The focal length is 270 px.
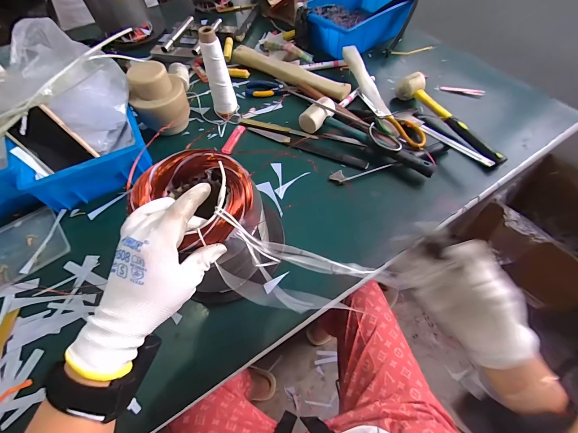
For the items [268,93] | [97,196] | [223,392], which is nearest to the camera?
[97,196]

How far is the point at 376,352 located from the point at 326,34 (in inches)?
30.96

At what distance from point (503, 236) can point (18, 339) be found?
1.193 meters

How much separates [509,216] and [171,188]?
0.977 meters

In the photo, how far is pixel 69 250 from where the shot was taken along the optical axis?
0.463 meters

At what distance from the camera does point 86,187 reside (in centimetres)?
49.4

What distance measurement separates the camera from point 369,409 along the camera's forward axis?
1.550 feet

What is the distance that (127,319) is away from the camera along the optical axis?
22.4cm

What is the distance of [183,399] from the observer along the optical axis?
14.25 inches

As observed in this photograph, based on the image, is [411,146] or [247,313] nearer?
[247,313]

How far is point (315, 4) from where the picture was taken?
0.777 metres

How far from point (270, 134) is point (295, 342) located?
32.36 inches

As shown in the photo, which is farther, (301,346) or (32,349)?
(301,346)

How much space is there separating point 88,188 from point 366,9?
96.2 centimetres

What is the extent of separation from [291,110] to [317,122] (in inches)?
4.24

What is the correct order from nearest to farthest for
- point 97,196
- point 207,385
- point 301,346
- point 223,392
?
point 207,385
point 97,196
point 223,392
point 301,346

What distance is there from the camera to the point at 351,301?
0.636m

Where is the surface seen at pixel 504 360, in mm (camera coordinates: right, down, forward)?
(224, 149, 282)

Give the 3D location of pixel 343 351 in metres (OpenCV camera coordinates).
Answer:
(0.123, 0.307, 0.619)

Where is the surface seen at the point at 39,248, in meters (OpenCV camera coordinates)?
(-0.423, 0.055, 0.462)

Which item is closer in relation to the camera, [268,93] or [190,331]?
[190,331]

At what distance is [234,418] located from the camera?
0.536 meters

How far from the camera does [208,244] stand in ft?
0.929
